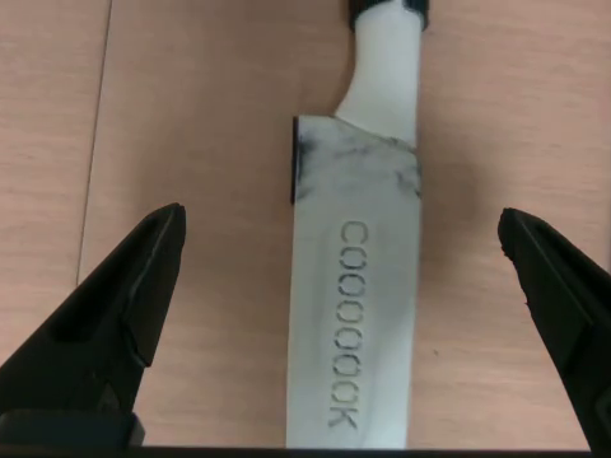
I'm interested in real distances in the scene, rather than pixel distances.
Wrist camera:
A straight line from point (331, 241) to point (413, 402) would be 3 inches long.
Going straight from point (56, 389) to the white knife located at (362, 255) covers 4 inches.
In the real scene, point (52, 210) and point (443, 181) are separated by 5 inches, point to point.
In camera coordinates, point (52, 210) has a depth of 6 inches.
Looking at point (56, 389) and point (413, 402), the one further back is point (413, 402).
